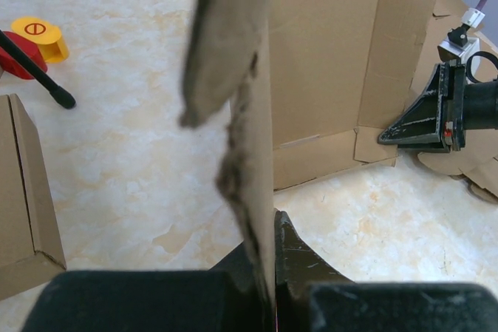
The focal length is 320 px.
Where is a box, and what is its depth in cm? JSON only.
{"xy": [9, 247], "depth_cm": 25.4}
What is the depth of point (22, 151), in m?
0.298
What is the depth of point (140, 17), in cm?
51.7
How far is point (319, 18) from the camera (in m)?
0.332
